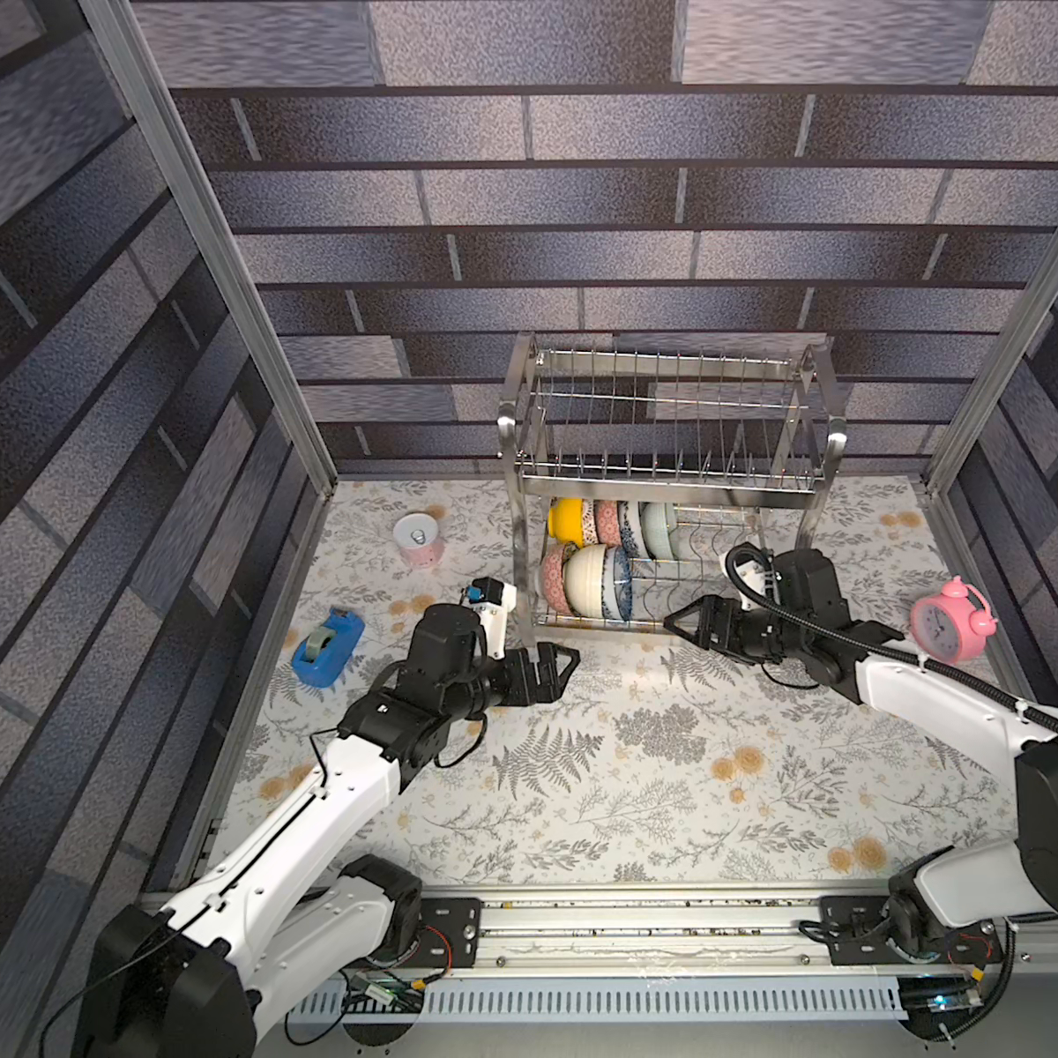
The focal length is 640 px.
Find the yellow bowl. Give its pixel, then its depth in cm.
(565, 517), 102.4 cm
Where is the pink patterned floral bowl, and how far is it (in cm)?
(553, 563), 94.3 cm
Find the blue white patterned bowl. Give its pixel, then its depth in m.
(637, 523), 0.999 m
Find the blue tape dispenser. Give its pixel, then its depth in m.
(331, 646), 0.961 m
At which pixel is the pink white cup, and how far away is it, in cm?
(416, 533), 107.7 cm
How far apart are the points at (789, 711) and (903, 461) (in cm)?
61.1
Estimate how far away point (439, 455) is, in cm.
123.2
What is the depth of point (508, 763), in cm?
88.8
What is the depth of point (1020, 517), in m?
1.042
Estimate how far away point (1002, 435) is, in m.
1.091
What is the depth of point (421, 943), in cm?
74.4
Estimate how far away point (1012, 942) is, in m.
0.733
